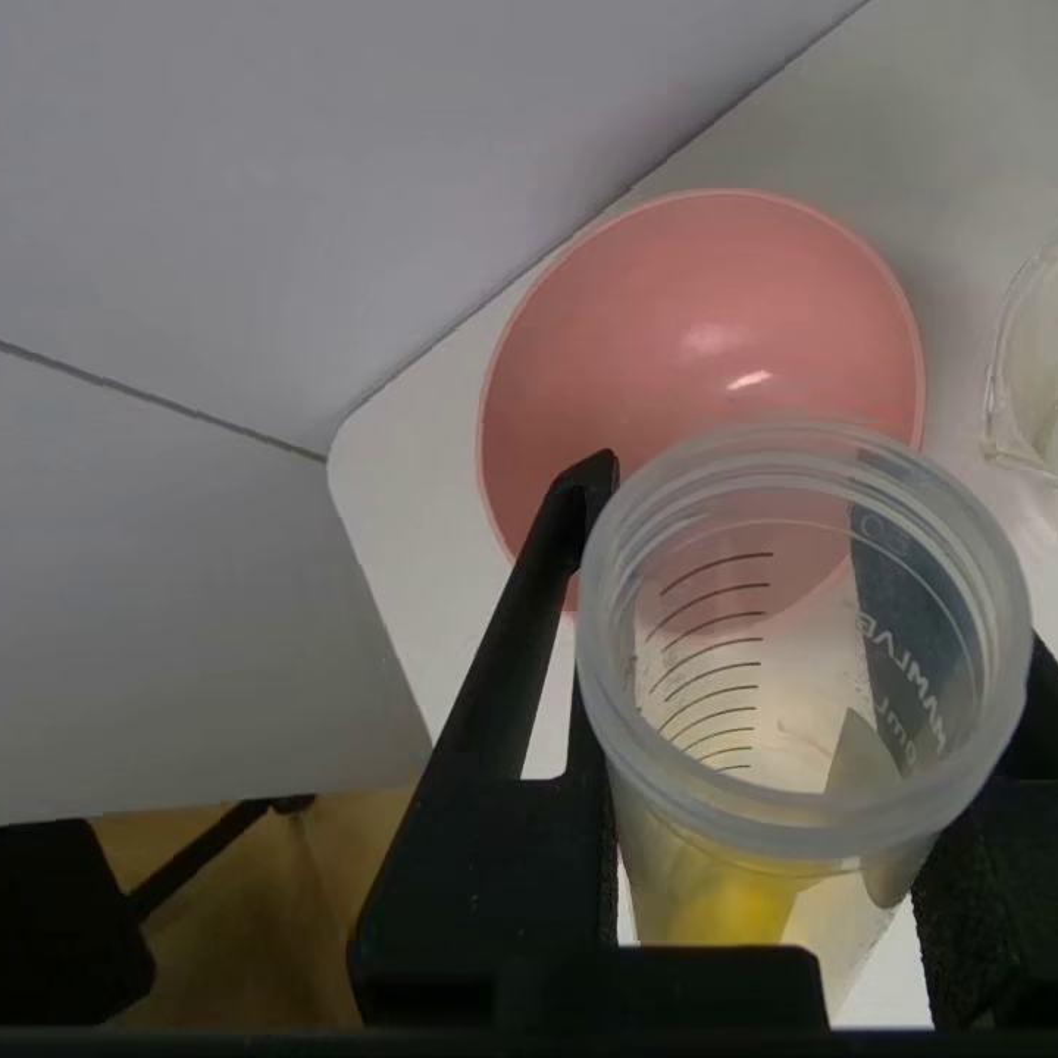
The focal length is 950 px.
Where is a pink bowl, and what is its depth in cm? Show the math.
Pixel: (716, 313)
Edge pixels: (480, 405), (901, 290)
Span in the image = sqrt((901 - 480)**2 + (405 - 290)**2) = 436 px
Physical span ~ 14.5 cm
Depth = focal length * physical span / span in the image = 950 * 14.5 / 436 = 31.6 cm
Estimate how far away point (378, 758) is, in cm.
92.9
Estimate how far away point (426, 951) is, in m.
0.064
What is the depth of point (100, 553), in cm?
43.7
